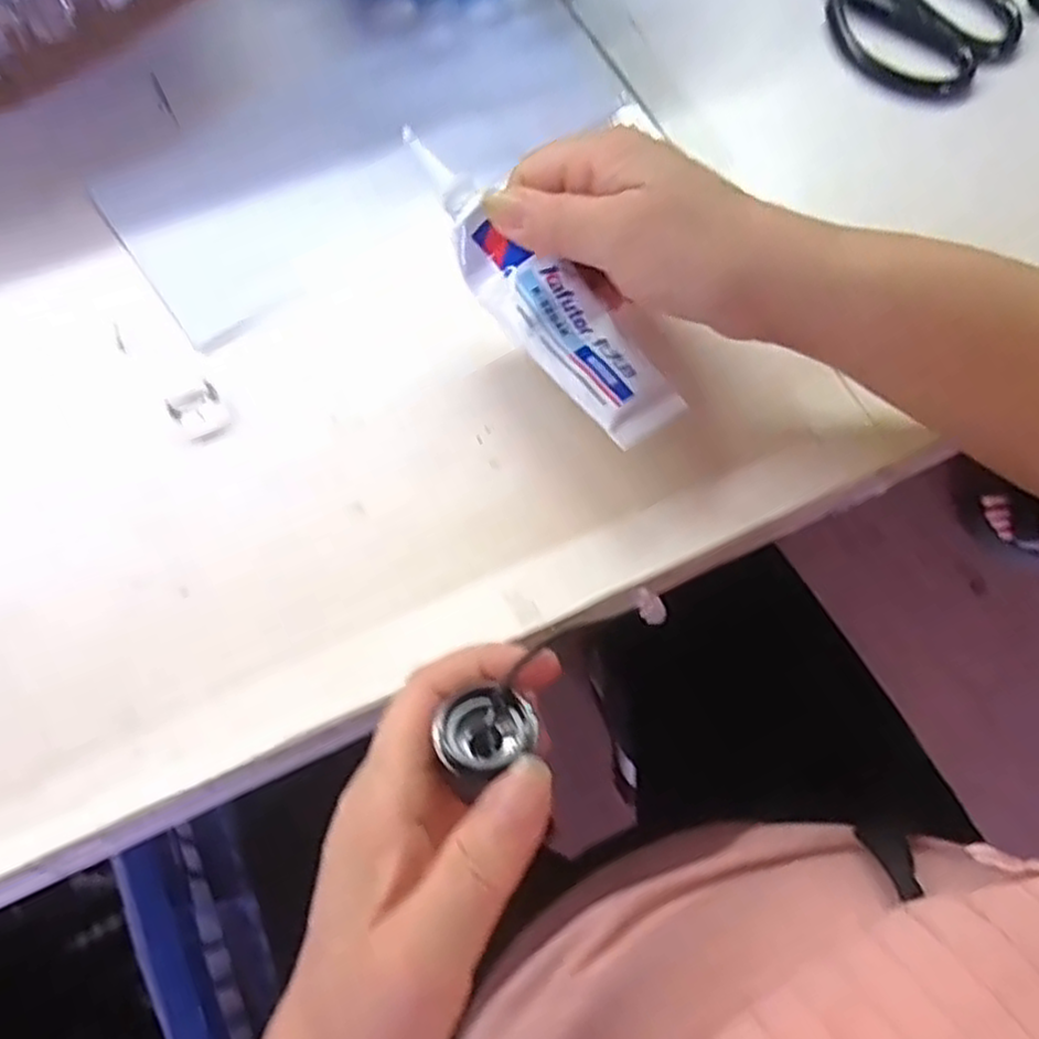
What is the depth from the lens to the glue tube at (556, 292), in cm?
29.3
